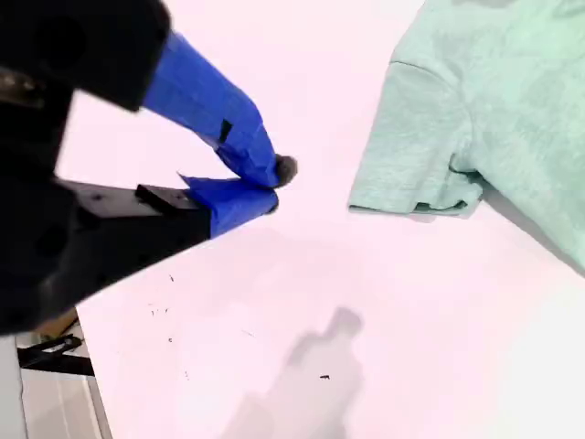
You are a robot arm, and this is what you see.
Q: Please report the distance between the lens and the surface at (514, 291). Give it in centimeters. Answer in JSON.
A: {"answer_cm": 11.4}
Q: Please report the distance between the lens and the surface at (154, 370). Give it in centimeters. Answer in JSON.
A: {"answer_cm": 21.0}
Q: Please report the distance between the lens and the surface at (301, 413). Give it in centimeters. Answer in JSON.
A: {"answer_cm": 14.6}
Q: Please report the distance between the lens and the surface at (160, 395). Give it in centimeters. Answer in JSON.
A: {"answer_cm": 20.2}
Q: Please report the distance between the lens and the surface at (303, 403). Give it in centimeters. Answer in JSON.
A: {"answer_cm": 14.7}
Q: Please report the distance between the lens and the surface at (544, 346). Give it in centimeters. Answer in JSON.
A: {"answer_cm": 10.6}
